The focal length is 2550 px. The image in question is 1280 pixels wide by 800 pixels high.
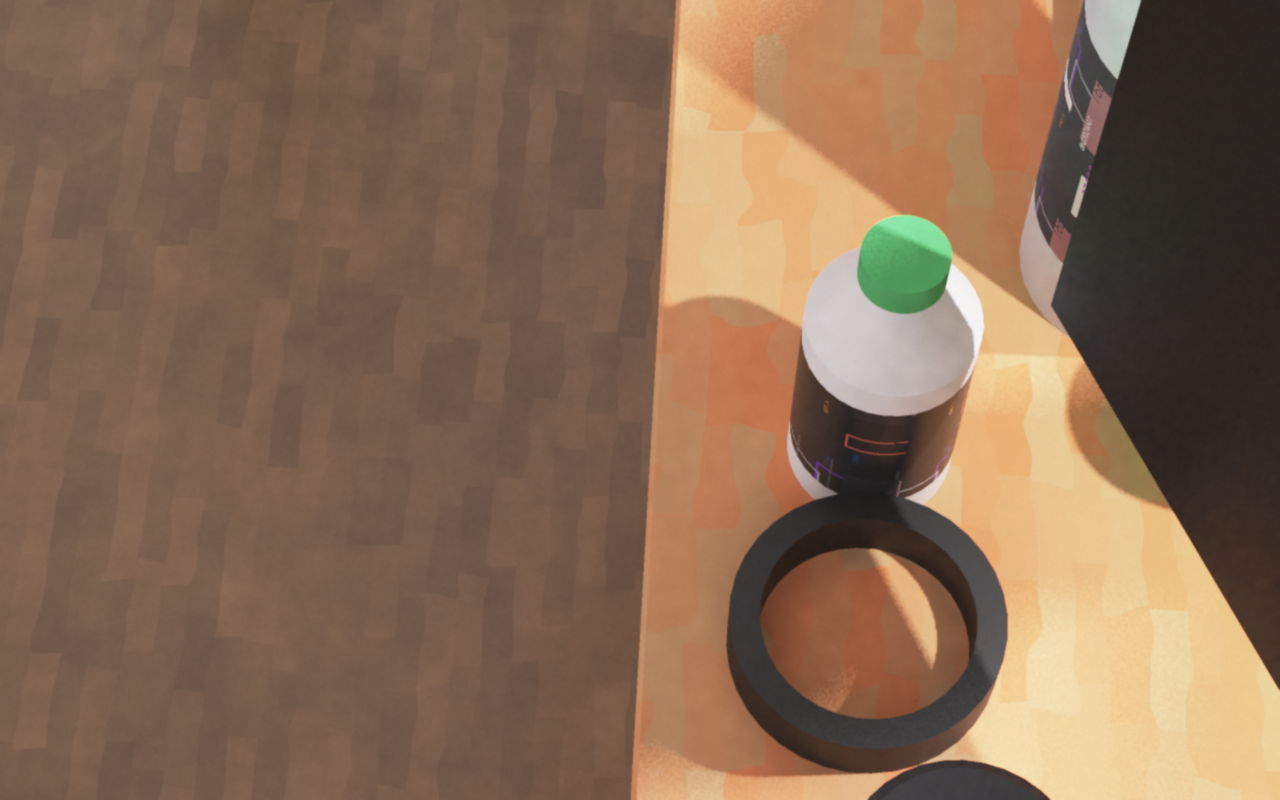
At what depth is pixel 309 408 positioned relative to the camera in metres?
2.025

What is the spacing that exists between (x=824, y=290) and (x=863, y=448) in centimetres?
6.1

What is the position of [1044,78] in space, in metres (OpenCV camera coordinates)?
(0.163, -0.130, 1.030)

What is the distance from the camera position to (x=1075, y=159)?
2.929 feet

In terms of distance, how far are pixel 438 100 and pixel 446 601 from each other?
1.531ft

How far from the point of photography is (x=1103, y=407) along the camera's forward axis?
3.141ft

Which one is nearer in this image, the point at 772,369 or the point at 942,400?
the point at 942,400

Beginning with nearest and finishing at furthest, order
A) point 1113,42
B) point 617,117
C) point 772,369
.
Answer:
point 1113,42 → point 772,369 → point 617,117

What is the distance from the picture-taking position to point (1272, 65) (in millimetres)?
618

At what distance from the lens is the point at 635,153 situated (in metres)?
2.146

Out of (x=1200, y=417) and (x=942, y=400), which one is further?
(x=942, y=400)

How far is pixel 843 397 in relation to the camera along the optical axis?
86.3 centimetres

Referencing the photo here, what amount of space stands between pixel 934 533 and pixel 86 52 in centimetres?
145.2

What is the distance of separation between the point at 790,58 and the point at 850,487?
20.8 centimetres

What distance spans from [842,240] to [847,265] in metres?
0.136

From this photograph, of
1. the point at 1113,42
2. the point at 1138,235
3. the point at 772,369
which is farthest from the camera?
the point at 772,369

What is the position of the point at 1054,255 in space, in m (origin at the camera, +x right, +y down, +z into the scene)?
(0.153, -0.053, 0.943)

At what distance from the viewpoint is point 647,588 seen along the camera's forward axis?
3.017ft

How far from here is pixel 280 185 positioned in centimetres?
212.7

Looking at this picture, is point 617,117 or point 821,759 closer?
point 821,759

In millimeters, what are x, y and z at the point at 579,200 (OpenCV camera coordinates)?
(-50, -166, 2123)

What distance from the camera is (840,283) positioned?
853 millimetres

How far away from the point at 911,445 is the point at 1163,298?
0.173m
